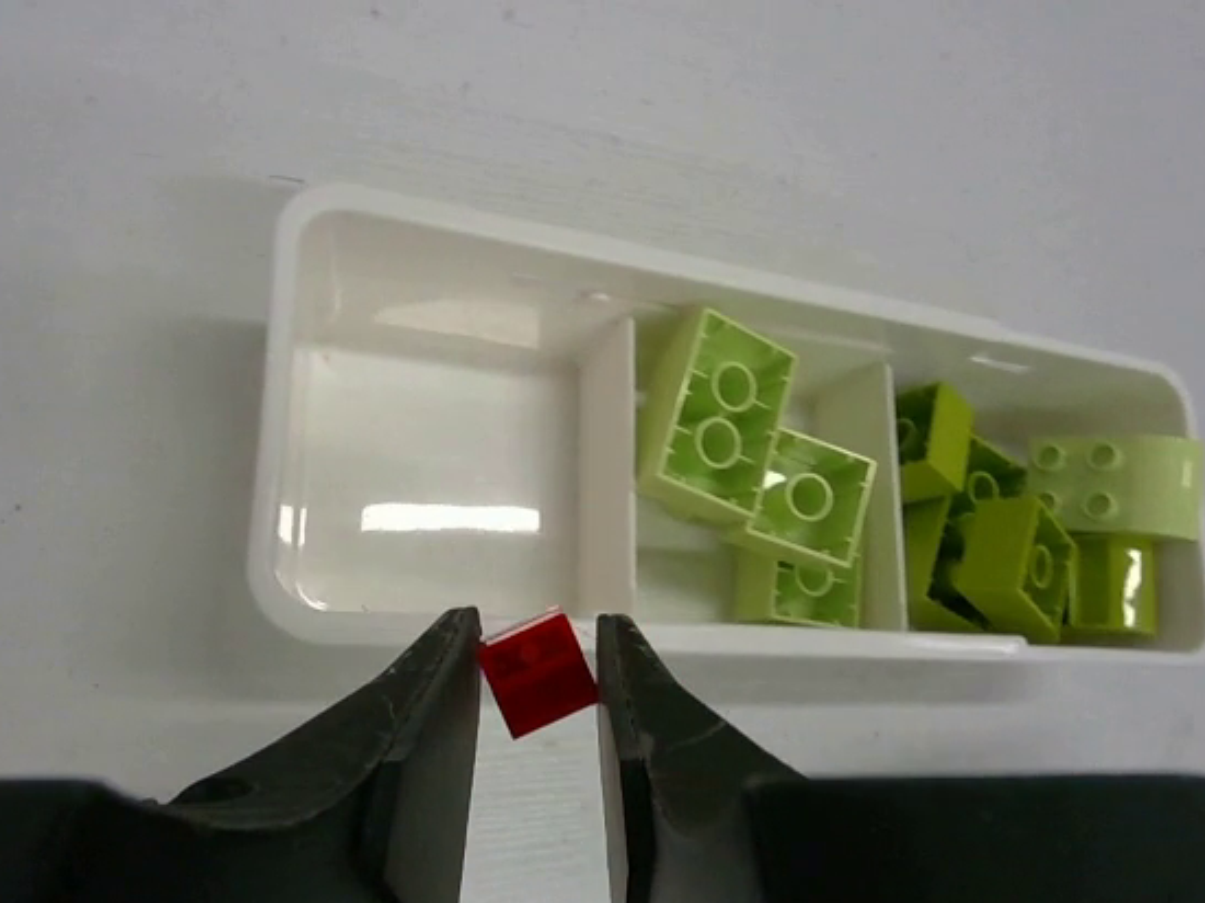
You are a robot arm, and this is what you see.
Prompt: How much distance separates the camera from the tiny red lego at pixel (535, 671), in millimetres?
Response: about 142 millimetres

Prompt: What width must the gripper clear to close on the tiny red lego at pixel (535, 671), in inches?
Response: about 0.6 inches

